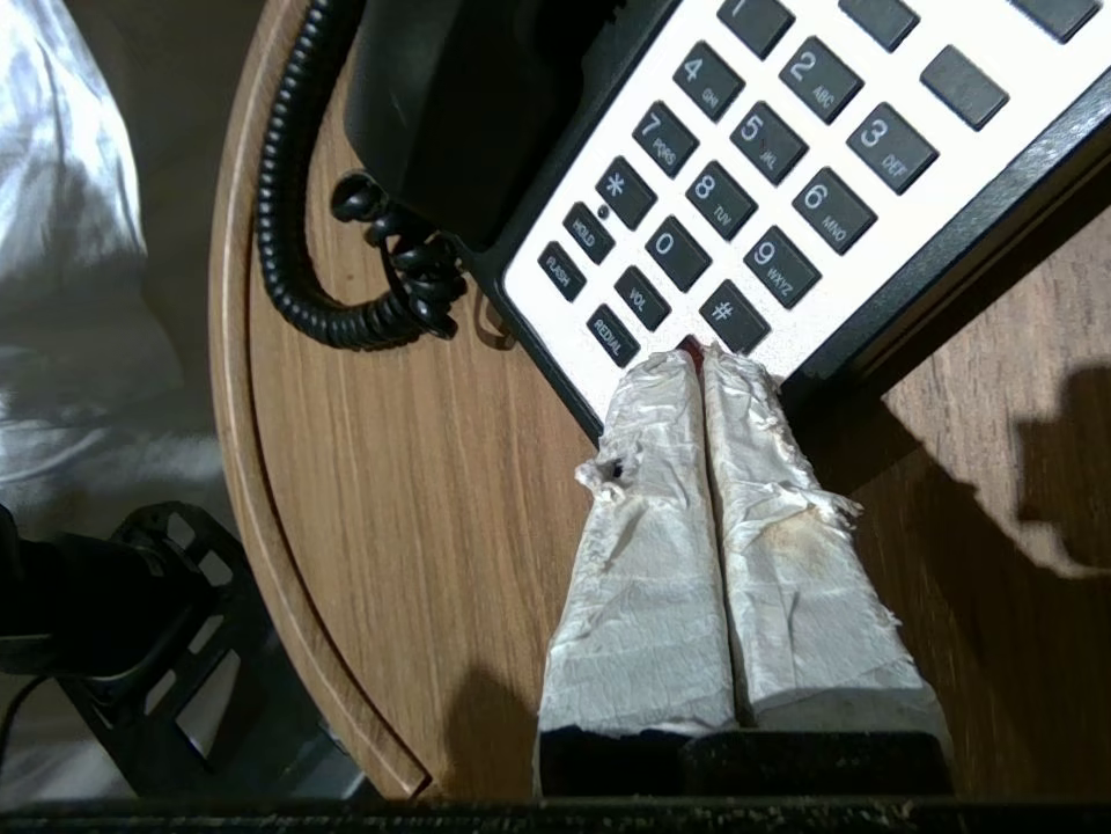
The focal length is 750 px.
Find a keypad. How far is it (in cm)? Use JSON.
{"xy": [725, 204], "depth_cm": 16.3}
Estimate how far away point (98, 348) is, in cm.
48.1
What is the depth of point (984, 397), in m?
0.17
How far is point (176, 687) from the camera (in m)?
0.49
